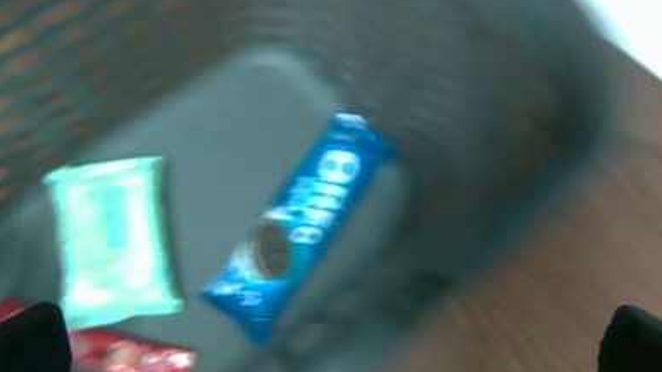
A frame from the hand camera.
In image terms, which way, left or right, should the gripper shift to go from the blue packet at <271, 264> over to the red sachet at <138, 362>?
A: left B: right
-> A
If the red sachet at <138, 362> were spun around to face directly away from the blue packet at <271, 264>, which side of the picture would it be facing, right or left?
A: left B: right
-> A
